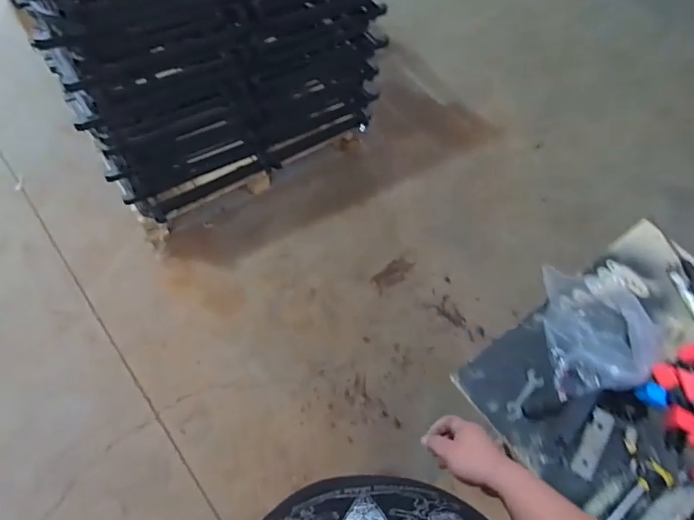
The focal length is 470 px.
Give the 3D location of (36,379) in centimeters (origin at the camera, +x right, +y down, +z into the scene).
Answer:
(-103.3, 40.0, 155.2)

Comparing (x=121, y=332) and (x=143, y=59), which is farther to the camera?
(x=121, y=332)

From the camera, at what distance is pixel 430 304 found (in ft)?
5.910

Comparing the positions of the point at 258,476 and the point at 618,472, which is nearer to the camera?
the point at 618,472

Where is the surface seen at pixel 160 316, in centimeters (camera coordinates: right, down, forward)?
(-66.6, 20.3, 167.3)

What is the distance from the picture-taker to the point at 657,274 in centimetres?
98.7

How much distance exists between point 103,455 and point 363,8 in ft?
5.820

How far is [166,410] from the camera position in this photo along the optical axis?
1525 millimetres

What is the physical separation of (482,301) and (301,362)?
2.305 feet

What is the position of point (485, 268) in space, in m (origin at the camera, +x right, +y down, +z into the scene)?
(0.511, 0.030, 1.751)

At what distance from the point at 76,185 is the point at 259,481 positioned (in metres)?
1.307

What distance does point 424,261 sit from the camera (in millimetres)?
1839

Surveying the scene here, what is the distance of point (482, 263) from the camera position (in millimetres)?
1755

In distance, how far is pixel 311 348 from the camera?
1651 millimetres

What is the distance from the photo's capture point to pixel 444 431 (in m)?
0.715

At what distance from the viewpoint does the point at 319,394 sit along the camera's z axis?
1575mm

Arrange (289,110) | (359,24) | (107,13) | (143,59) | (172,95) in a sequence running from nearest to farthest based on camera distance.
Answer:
(107,13) < (143,59) < (172,95) < (359,24) < (289,110)

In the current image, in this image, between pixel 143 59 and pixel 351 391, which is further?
pixel 351 391

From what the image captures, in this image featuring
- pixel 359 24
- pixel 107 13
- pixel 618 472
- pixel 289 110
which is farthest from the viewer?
pixel 289 110

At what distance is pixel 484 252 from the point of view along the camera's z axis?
1747 millimetres

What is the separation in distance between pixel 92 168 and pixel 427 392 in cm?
152.2

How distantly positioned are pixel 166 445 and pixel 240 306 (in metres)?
0.504

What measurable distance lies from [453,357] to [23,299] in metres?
1.554
